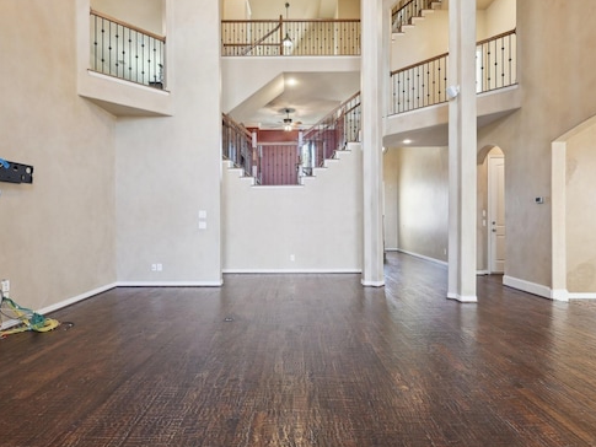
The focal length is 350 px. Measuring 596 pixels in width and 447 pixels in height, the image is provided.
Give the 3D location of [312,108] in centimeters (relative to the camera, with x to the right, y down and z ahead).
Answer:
(46, -363, 1090)

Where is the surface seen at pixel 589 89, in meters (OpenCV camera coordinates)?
(3.75, -1.74, 4.50)

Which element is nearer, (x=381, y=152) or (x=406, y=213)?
(x=381, y=152)

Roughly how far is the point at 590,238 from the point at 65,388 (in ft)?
23.6

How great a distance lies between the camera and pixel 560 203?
5216 mm

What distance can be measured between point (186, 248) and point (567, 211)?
6.37 metres

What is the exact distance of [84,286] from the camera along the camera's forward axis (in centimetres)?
533

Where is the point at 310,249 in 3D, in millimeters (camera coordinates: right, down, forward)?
(256, 553, 7496)

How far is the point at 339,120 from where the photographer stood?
25.9ft

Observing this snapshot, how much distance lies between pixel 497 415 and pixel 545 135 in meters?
4.66

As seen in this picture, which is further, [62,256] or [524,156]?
[524,156]

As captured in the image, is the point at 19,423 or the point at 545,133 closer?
the point at 19,423

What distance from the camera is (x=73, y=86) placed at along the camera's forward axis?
490cm

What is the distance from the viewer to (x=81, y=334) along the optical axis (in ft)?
12.4

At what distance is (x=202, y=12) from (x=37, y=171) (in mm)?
3894

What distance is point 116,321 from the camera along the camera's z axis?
4.25 metres

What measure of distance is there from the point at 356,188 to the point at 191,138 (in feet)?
11.5

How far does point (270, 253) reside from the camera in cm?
750

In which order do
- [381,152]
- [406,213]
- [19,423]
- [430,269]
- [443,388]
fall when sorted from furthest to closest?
[406,213] > [430,269] > [381,152] > [443,388] > [19,423]

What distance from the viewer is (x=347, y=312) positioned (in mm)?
4551

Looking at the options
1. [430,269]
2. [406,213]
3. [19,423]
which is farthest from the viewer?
[406,213]

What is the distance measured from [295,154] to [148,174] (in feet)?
13.2

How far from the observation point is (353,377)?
273 centimetres
